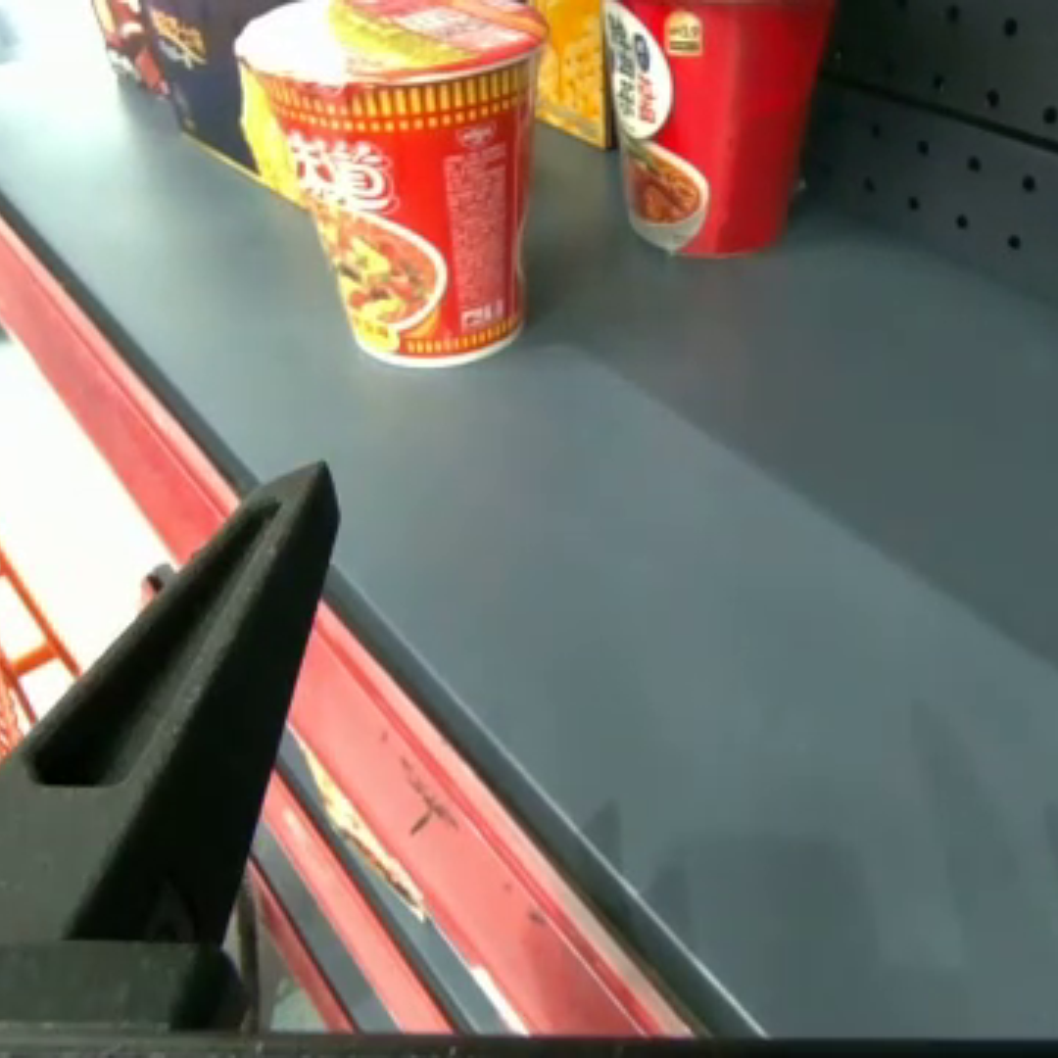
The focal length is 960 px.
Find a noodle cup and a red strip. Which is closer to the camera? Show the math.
Noodle cup: pixel (715, 60), depth ≈ 36.6 cm
Red strip: pixel (524, 930), depth ≈ 23.0 cm
Depths: 23.0 < 36.6
Answer: red strip
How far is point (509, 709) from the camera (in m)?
0.25
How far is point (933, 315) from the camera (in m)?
0.39
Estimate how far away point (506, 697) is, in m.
0.25
